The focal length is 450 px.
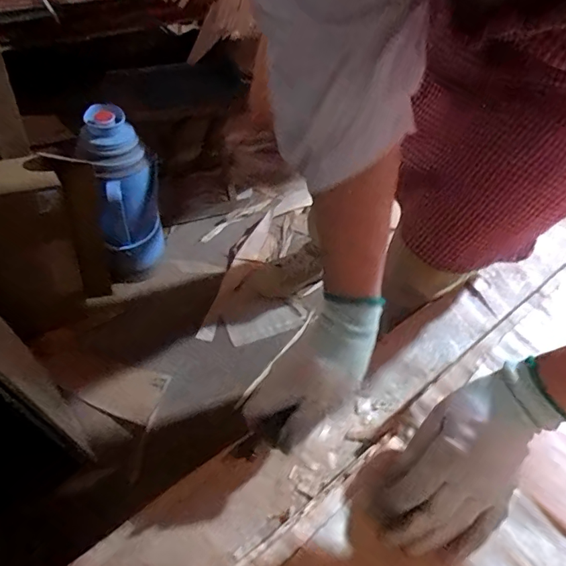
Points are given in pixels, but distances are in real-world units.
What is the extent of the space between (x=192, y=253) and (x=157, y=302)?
182mm

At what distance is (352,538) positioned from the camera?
14.13 inches

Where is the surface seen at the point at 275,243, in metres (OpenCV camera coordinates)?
(-0.021, -0.104, 1.190)

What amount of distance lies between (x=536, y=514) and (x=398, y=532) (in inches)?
5.69

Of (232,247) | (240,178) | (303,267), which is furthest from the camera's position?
(240,178)

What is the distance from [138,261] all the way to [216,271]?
0.627 feet

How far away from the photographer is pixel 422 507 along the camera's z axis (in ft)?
1.14

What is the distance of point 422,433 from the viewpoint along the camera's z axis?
0.38m

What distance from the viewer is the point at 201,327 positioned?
101.5 centimetres

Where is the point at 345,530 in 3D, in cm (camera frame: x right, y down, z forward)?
(5.1, 20.1, 36.4)

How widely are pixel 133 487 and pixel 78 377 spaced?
0.810 ft

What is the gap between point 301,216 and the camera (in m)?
1.30

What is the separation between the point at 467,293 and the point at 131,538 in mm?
473

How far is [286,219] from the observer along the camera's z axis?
4.204ft

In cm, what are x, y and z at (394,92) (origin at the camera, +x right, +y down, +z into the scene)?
(7.6, -12.9, 30.3)

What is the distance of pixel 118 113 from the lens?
86.0cm

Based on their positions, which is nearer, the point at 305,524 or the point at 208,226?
the point at 305,524

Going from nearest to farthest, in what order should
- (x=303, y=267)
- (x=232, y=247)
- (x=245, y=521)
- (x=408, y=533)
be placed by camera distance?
(x=408, y=533), (x=245, y=521), (x=303, y=267), (x=232, y=247)

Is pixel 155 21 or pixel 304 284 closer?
pixel 304 284

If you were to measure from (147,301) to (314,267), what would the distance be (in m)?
0.40

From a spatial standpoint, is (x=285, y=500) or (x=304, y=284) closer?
(x=285, y=500)

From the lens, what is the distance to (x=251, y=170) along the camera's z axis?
53.98 inches

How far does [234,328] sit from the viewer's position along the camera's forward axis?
1024mm
